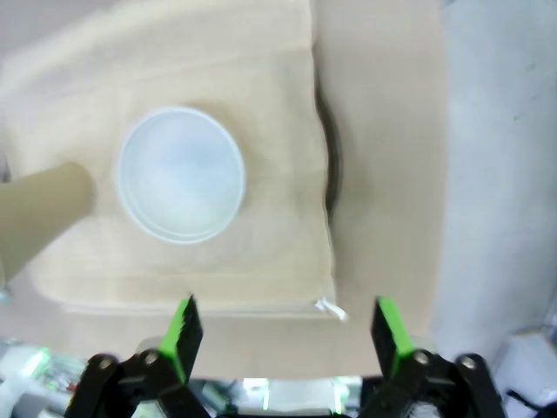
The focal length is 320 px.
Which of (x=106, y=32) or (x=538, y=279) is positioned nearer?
(x=106, y=32)

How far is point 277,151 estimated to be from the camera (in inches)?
11.16

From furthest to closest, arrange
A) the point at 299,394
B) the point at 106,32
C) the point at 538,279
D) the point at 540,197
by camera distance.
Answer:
the point at 538,279, the point at 540,197, the point at 299,394, the point at 106,32

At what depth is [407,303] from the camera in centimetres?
33.9

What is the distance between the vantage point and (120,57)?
25.4 centimetres

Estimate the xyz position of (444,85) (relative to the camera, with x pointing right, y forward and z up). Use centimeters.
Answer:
(15.3, 25.1, 12.1)

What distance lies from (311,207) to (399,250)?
0.347ft

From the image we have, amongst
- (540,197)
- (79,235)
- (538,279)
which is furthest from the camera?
(538,279)

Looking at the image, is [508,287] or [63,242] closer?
[63,242]

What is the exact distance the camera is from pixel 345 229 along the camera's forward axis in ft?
1.020

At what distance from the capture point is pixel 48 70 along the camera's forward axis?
260 millimetres

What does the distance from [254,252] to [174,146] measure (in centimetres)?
13.2

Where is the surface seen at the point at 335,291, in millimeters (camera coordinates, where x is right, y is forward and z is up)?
(61, 336, -83)

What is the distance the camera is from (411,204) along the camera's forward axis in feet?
0.971

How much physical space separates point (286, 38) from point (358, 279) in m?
0.249

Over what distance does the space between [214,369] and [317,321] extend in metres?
0.171

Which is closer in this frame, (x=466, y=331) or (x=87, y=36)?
(x=87, y=36)

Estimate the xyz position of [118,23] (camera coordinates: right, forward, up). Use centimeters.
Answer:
(-16.0, 24.5, 19.1)

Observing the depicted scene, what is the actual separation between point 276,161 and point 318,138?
0.143 feet

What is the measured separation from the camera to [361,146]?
280 millimetres

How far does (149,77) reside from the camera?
264 millimetres

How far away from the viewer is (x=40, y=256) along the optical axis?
1.132 ft

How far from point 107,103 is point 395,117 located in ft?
0.922
